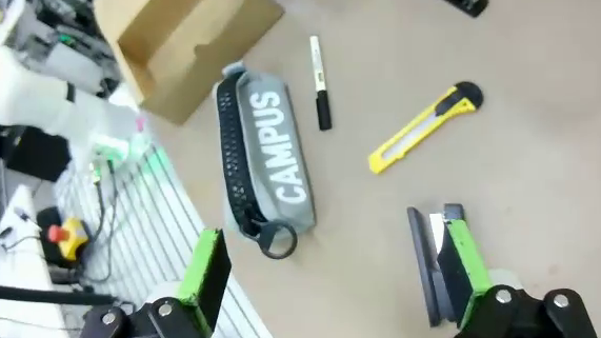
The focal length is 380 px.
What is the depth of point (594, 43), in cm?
34.1
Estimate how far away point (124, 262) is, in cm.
73.8
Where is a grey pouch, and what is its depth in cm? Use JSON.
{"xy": [266, 187], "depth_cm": 39.7}
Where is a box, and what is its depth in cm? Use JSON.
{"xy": [180, 14], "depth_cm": 64.2}
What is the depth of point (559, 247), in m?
0.307
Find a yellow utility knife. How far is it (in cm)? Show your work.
Position in the image: (463, 98)
Endpoints: (369, 160), (479, 88)
Apparent size = √((479 - 369)² + (160 - 88)²) = 131 px
Physical size ≈ 14.6 cm
Depth = focal length · physical size / apparent size = 380 · 14.6 / 131 = 42.4 cm
